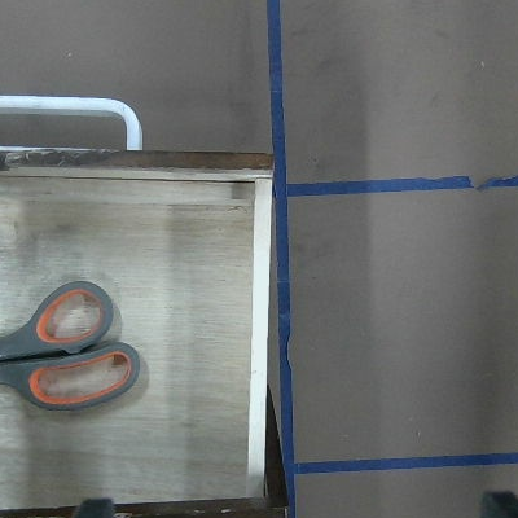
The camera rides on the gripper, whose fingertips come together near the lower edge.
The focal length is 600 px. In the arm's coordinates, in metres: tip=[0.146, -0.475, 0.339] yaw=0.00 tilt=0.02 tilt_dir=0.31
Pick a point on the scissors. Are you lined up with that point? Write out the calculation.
Scissors: pixel (52, 359)
Where the gripper would land: (268, 363)
Error right in the picture: about -0.132 m
Error up in the picture: about -0.002 m
Picture right, in the arm's axes = (cos(yaw), sin(yaw)) = (cos(0.00), sin(0.00)) = (1.000, 0.000)
Picture up, in the arm's axes = (-sin(yaw), cos(yaw)) = (0.000, 1.000)
Move = error right * picture right + error up * picture up = -0.132 * (1.000, 0.000) + (-0.002) * (0.000, 1.000) = (-0.132, -0.002) m
Target = tip + move = (0.146, -0.475) + (-0.132, -0.002) = (0.014, -0.477) m
Length of the move = sqrt((-0.132)^2 + (-0.002)^2) = 0.132 m
Lined up (within 0.02 m)? 0.132 >= 0.02, so no
